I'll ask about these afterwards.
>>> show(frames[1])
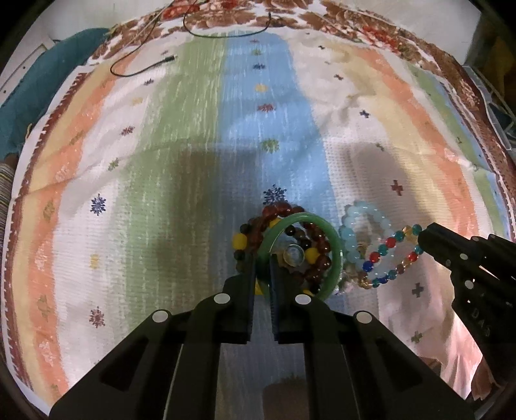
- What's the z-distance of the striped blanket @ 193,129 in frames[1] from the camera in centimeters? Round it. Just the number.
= 21
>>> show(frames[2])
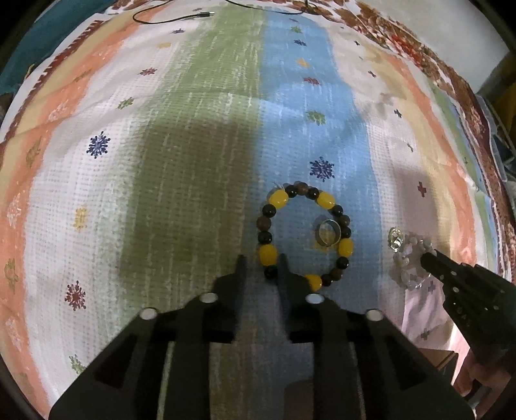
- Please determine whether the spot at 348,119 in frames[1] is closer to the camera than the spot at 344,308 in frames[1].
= No
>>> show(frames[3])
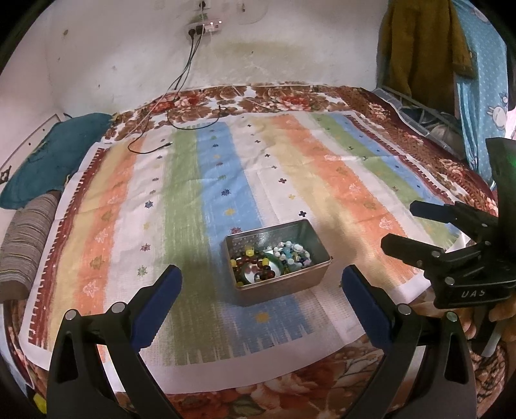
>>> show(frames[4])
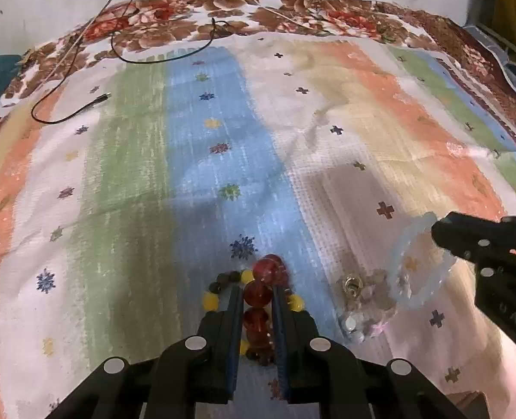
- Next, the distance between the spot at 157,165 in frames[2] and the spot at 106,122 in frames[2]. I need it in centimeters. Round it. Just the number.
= 8
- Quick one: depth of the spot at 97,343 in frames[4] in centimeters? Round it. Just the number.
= 16
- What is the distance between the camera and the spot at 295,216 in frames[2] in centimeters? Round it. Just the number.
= 14
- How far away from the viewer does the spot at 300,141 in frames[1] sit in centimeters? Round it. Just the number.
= 20
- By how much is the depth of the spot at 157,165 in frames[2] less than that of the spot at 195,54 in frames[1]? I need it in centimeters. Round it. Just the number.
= 15
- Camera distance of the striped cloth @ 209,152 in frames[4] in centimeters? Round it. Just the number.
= 28
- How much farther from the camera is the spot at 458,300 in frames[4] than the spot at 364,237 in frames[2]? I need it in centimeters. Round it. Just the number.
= 4
